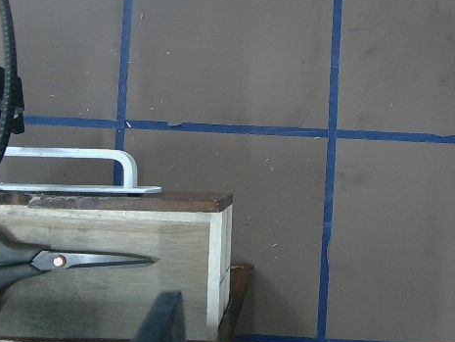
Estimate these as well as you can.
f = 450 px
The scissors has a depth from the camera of 364 mm.
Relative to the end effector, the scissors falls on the left.
